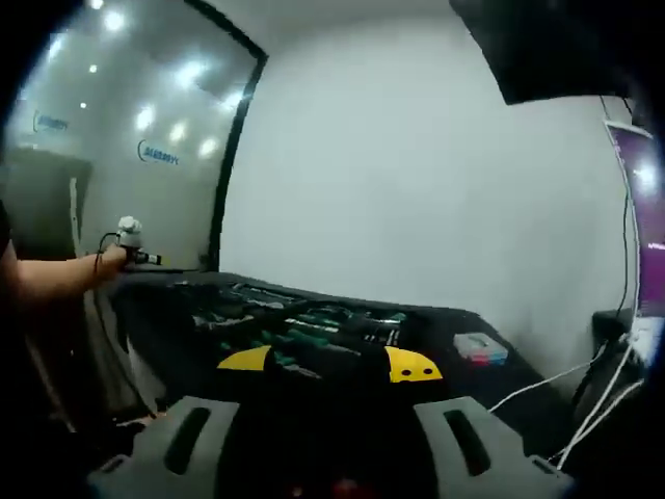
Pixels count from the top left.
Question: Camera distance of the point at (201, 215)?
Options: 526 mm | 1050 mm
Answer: 1050 mm

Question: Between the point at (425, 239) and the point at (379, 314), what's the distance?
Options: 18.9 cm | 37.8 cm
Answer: 37.8 cm

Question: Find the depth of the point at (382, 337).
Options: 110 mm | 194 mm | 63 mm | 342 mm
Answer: 342 mm

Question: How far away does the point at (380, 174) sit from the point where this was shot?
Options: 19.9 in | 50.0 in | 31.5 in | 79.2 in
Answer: 31.5 in

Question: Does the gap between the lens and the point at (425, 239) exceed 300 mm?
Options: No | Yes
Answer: Yes

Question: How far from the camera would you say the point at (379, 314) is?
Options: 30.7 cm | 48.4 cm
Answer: 48.4 cm

